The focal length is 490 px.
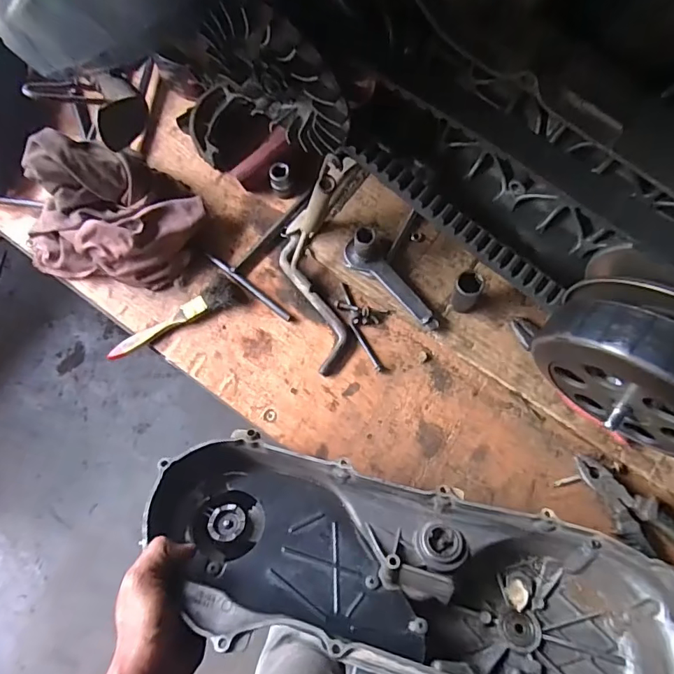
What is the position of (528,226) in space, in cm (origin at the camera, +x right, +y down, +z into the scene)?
(14.2, -8.2, 36.5)

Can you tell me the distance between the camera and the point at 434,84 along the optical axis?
0.335 metres

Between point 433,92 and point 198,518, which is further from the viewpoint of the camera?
point 198,518

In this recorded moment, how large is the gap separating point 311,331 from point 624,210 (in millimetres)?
381

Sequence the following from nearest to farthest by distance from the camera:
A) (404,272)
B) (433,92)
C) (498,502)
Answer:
(433,92)
(498,502)
(404,272)

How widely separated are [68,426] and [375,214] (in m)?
1.065

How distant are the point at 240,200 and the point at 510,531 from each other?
1.601ft

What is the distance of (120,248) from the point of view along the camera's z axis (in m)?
0.550

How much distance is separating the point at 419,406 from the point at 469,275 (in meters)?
0.151

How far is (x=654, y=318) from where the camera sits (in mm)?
237

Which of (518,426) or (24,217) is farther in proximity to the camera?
(24,217)

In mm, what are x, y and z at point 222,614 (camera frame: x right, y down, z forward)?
(-92, 223, 395)

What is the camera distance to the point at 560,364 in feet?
0.956

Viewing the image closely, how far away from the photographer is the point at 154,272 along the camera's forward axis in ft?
1.886

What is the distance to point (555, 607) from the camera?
0.463 metres

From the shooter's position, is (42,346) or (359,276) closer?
(359,276)

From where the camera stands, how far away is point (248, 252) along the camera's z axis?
23.81 inches

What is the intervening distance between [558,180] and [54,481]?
1352mm

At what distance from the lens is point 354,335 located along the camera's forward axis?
564mm

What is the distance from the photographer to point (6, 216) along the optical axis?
0.632 m

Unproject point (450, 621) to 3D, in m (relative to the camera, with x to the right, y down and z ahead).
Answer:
(0.106, 0.265, 0.457)

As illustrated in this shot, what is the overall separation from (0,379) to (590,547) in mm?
1443

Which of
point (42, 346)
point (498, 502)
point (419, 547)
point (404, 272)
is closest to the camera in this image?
point (419, 547)
